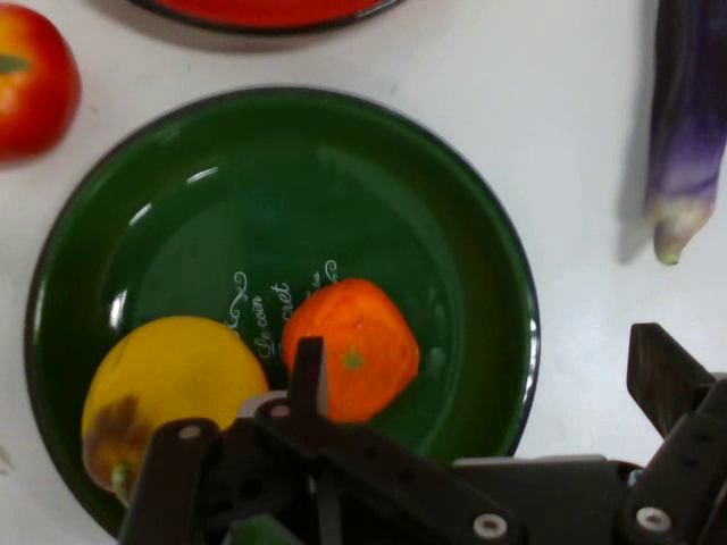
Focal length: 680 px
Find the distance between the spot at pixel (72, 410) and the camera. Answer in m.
around 0.295 meters
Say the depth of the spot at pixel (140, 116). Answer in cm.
around 32.8 centimeters
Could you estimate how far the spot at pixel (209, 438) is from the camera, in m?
around 0.125 meters
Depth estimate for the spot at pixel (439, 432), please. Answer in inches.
around 12.4 inches
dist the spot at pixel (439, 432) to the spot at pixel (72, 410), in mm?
around 160 millimeters
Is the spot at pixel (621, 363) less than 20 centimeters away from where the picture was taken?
no
